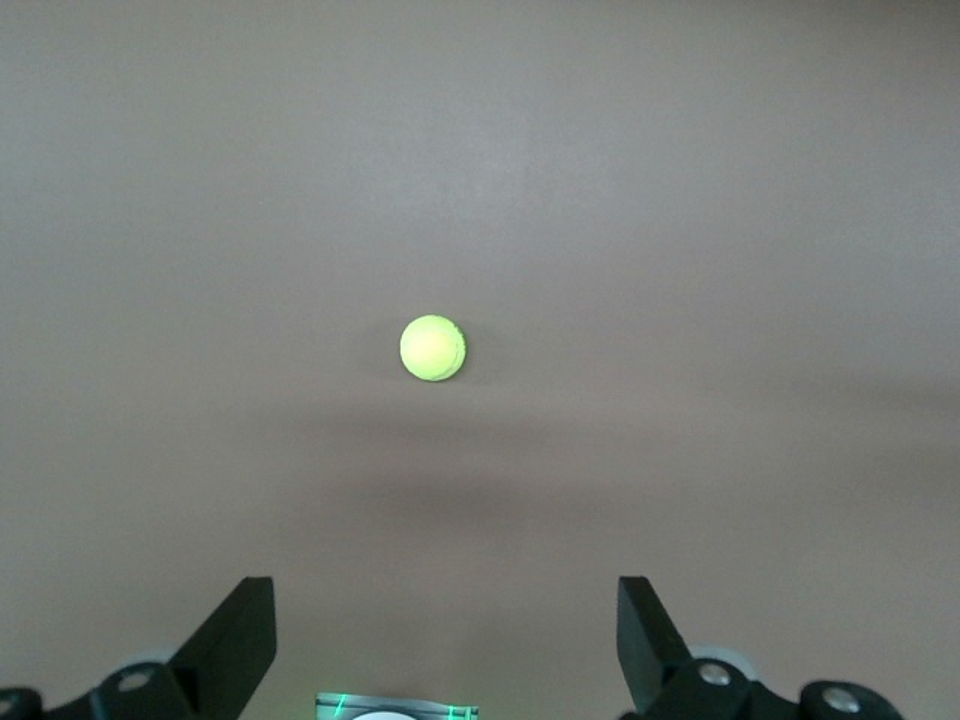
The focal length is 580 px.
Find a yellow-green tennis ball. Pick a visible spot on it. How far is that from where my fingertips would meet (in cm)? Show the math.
Where the fingertips would meet: pixel (448, 586), depth ≈ 16.4 cm
Yellow-green tennis ball: pixel (431, 341), depth ≈ 56.2 cm
Forward = object depth − fingertip depth = 56.2 − 16.4 = 39.8 cm
Right of the fingertips ≈ -4.1 cm
Down from the fingertips ≈ -8.7 cm
Total distance = √(forward² + right² + down²) = √(39.8² + (-4.1)² + (-8.7)²) = 40.9 cm
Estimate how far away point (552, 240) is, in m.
0.596
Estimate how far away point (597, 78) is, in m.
0.569
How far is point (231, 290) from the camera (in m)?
0.604
